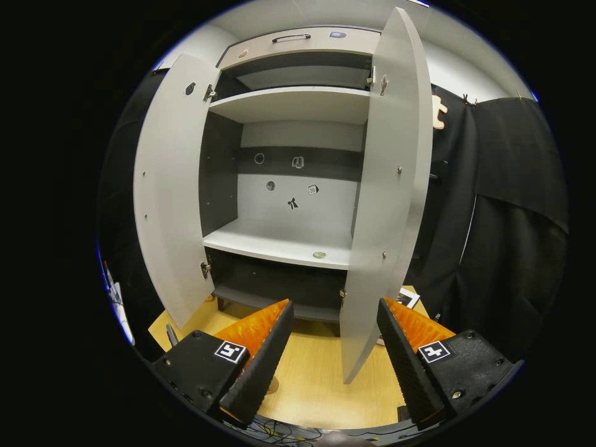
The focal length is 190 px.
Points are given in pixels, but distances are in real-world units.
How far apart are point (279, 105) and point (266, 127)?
0.241 m

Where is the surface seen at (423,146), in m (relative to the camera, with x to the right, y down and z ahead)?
(0.103, -0.080, 0.122)

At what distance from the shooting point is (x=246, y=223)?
72.1cm

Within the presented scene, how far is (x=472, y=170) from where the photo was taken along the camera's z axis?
2.203 feet

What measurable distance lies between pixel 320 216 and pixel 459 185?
0.834m

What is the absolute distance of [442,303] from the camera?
90.5 cm

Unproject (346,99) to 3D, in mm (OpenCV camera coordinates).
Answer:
(91, -344, 334)

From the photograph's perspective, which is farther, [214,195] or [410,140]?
[214,195]

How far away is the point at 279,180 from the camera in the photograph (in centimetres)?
70.0

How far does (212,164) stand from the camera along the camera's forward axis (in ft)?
1.760

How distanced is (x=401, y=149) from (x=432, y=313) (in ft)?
4.732

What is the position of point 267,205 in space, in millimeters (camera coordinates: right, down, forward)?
(-121, -83, 740)

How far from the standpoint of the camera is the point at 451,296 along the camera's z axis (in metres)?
0.825

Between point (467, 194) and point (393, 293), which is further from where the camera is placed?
point (467, 194)

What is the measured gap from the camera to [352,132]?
22.85 inches

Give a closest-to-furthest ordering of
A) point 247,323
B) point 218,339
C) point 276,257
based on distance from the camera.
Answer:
1. point 218,339
2. point 247,323
3. point 276,257

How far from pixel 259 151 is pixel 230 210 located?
0.282 m

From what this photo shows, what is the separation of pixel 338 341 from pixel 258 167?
758mm

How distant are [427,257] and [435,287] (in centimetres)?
28.9

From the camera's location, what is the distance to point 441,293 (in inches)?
35.91

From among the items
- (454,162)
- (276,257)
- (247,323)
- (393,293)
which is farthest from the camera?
(454,162)

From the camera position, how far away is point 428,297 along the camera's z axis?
3.127ft

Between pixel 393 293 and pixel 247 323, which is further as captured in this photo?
pixel 393 293
